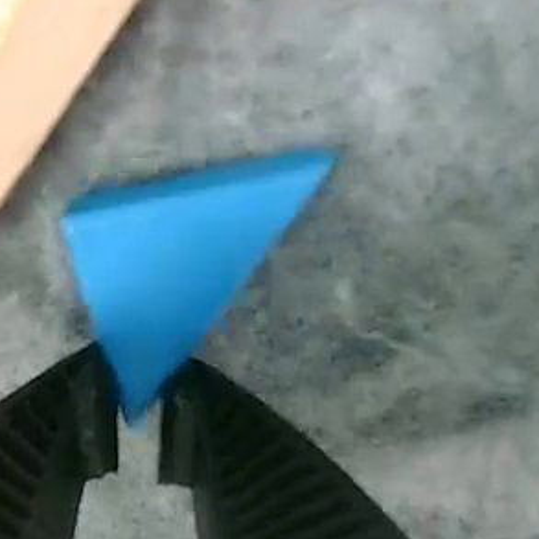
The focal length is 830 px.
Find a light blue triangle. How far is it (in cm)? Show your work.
Location: (186, 249)
Edges: (98, 184), (236, 289)
Apparent size = √((236 - 98)² + (289 - 184)²) = 173 px
Actual size ≈ 2.3 cm
Depth = focal length · actual size / apparent size = 830 · 2.3 / 173 = 11.0 cm
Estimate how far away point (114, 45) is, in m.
0.101
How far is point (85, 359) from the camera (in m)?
0.115
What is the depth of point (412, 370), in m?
0.120
